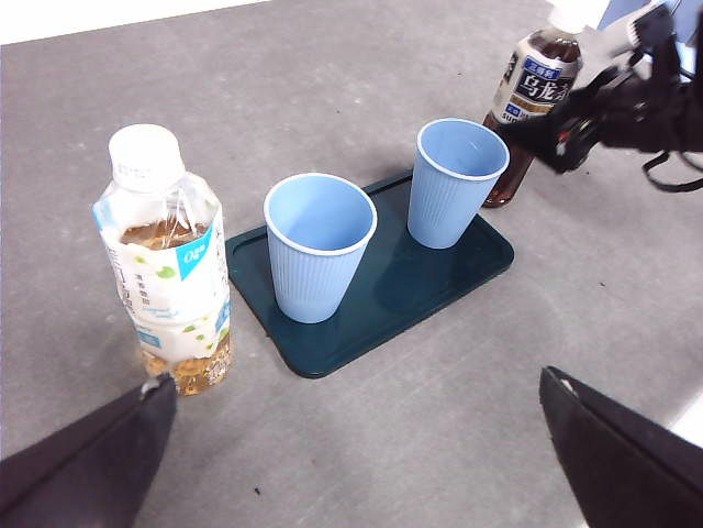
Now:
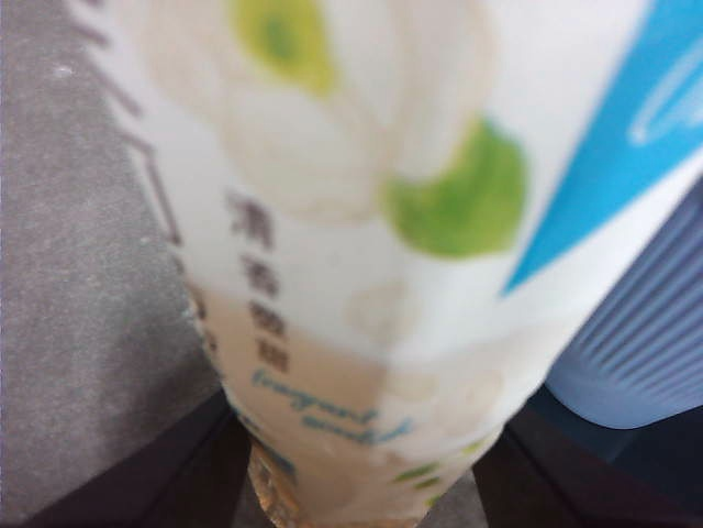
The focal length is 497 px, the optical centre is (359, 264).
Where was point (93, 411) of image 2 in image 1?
[74, 367]
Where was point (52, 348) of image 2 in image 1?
[43, 346]
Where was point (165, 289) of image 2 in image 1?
[92, 308]
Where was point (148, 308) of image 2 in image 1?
[86, 318]
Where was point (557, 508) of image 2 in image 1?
on the gripper
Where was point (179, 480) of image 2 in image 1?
on the gripper
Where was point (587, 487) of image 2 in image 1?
on the gripper
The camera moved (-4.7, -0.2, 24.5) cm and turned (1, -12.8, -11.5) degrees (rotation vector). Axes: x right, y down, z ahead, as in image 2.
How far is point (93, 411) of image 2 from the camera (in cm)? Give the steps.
In image 1: (74, 367)
Lens distortion: small
Without the rotation = (74, 367) rotated by (-1, 12.8, 11.5) degrees = (192, 323)
Disparity in x = 192 − 93 = 99 px
Pixels from centre = 192 − 359 = -167 px
Depth = (focal length × move right − pixels from centre × move ahead) ÷ disparity = (497 × (-4.7) − (-167) × 24.5) ÷ 99 = (-2335.9 − (-4091.5)) ÷ 99 = 1755.6 ÷ 99 = 17.7 cm
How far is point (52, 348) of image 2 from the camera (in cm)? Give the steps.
In image 1: (43, 346)
Lens distortion: small
Without the rotation = (43, 346) rotated by (-1, 12.8, 11.5) degrees = (171, 298)
Disparity in x = 171 − 52 = 119 px
Pixels from centre = 171 − 359 = -188 px
Depth = (focal length × move right − pixels from centre × move ahead) ÷ disparity = (497 × (-4.7) − (-188) × 24.5) ÷ 119 = (-2335.9 − (-4606)) ÷ 119 = 2270.1 ÷ 119 = 19.1 cm
